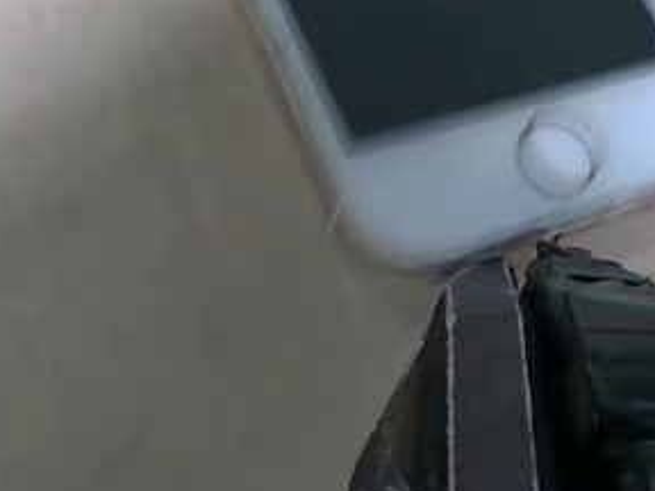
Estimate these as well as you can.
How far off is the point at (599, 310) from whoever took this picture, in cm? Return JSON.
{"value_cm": 7.6}
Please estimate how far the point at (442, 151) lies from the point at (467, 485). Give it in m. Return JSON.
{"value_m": 0.058}
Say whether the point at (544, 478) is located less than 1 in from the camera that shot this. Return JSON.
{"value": false}
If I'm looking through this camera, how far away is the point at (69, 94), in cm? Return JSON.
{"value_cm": 12.2}
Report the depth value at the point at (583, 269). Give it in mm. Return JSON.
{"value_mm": 85}
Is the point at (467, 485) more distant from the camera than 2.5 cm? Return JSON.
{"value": true}
